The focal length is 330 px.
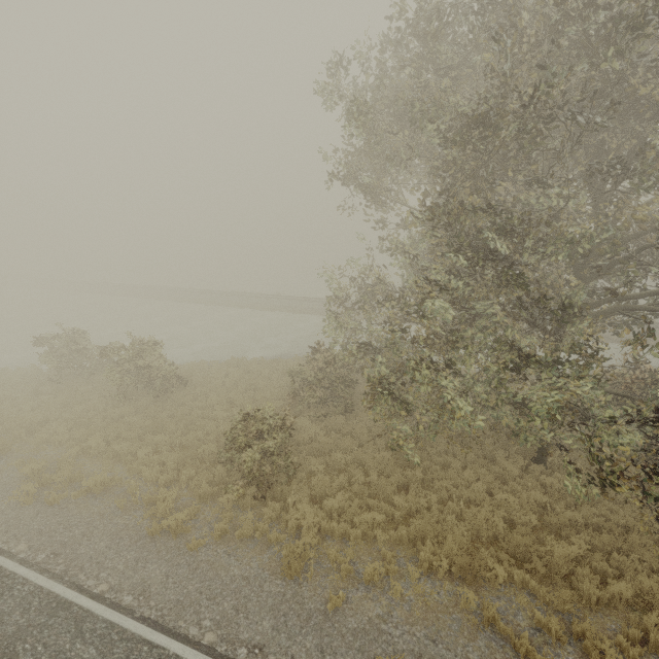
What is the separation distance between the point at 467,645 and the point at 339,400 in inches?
352

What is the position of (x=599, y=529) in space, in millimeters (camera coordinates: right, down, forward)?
(7614, 5641, 9281)

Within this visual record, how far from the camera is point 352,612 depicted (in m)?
7.12

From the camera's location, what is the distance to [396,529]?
9.34 m

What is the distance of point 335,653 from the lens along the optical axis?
6.42 m

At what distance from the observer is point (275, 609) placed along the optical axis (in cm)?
718

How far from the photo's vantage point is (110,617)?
271 inches

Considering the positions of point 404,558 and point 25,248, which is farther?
point 25,248

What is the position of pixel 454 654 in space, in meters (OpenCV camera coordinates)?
(2.43, 6.32, 6.41)

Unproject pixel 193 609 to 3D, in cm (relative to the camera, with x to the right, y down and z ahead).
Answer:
(-297, 609, 718)

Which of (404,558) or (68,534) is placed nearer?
(404,558)

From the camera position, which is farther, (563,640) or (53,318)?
(53,318)

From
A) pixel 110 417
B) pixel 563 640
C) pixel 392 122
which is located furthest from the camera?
pixel 110 417

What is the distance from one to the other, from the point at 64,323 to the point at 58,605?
108 feet

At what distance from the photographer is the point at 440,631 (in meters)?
6.78

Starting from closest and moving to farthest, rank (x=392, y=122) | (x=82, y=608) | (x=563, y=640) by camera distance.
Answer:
(x=563, y=640), (x=82, y=608), (x=392, y=122)

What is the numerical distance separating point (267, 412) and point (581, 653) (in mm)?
8914

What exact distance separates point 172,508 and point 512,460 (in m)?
11.3

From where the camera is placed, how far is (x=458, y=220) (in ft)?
25.5

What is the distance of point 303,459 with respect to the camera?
1177 centimetres

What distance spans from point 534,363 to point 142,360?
1565 cm

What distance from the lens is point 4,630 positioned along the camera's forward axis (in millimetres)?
6590
